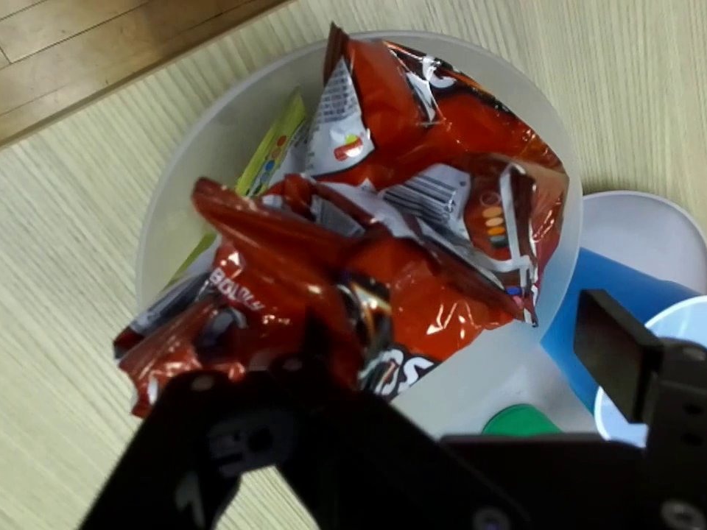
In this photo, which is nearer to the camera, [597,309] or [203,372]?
[203,372]

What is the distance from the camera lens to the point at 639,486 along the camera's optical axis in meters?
0.078

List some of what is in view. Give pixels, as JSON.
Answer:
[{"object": "blue cup", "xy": [605, 283]}, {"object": "bowl", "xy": [174, 213]}]

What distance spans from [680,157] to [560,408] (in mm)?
212

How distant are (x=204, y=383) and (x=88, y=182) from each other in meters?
0.195

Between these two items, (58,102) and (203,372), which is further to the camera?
(58,102)

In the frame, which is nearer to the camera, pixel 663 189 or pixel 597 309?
pixel 597 309

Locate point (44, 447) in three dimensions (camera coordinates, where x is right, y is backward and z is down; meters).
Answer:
(-0.184, -0.322, 0.109)

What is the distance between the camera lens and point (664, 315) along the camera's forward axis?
259mm

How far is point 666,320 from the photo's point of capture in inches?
10.38

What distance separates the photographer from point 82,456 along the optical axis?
33.2 cm

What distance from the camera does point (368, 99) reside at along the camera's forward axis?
0.518 ft

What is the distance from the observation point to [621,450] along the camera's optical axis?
0.095 m

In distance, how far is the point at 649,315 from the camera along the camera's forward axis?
0.263 metres

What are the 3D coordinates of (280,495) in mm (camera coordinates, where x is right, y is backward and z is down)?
(-53, -391, 167)

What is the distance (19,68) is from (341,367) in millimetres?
972

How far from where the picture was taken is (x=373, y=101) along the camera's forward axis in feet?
0.518
